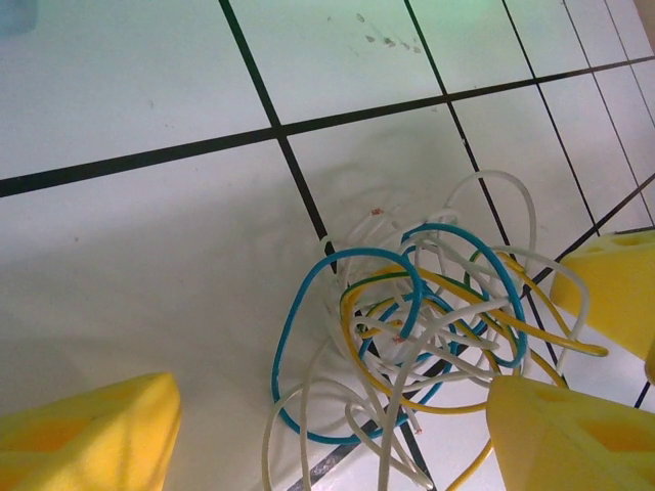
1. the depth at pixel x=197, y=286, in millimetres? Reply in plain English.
The depth of pixel x=197, y=286 is 109 millimetres.
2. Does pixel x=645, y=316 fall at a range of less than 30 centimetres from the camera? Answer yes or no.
yes
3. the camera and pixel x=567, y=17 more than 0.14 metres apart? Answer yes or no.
yes
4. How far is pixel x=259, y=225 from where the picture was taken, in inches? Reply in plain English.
Looking through the camera, pixel x=259, y=225 is about 4.8 inches away.
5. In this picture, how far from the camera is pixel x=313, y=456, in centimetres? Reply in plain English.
Pixel x=313, y=456 sits 11.7 centimetres from the camera.
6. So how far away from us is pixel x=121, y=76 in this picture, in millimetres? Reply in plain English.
The distance from the camera to pixel x=121, y=76 is 109 millimetres.
